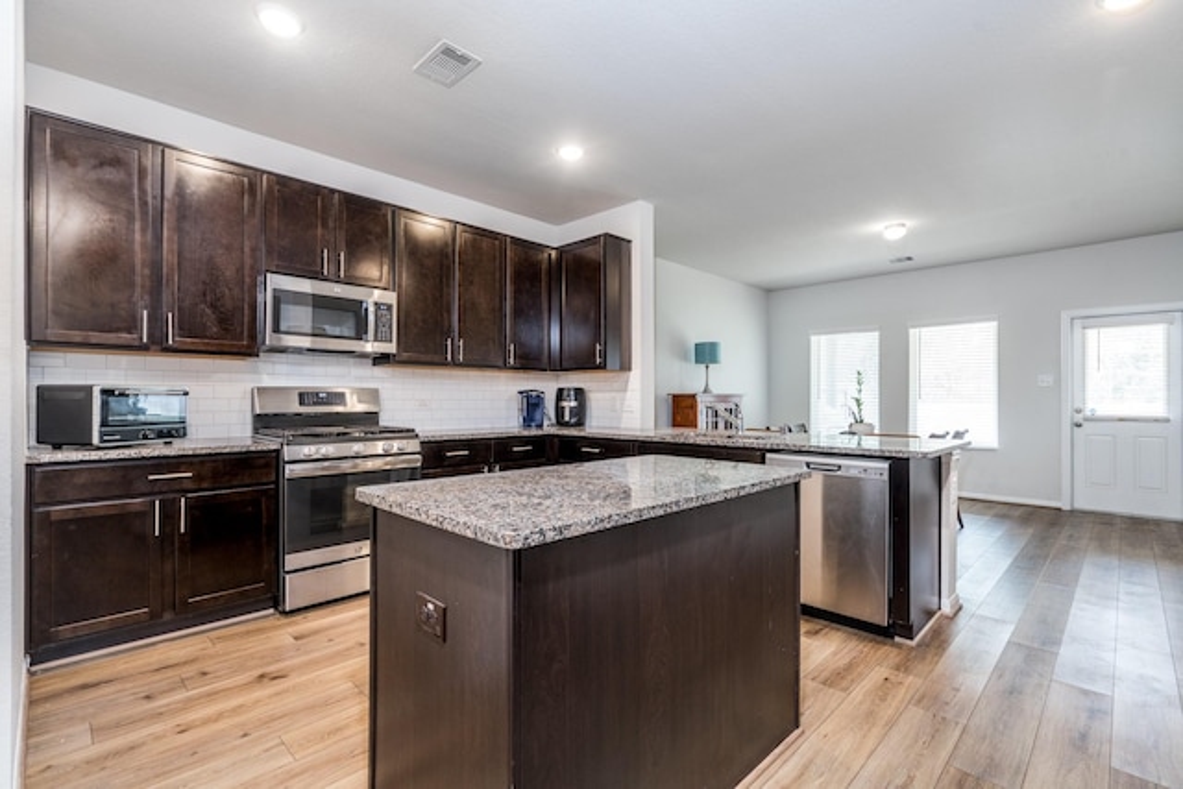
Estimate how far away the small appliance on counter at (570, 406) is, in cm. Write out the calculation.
Opposite edges: (570, 386), (570, 427)
Physical span: about 33.6 cm
Span in the image = 427 - 386 = 41 px
Focal length: about 550 px
Distance = focal length * physical span / span in the image = 550 * 33.6 / 41 = 450.7 cm
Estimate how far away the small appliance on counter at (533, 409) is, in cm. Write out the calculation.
Opposite edges: (531, 389), (531, 429)
Physical span: about 32.8 cm
Span in the image = 429 - 389 = 40 px
Distance = focal length * physical span / span in the image = 550 * 32.8 / 40 = 451.0 cm
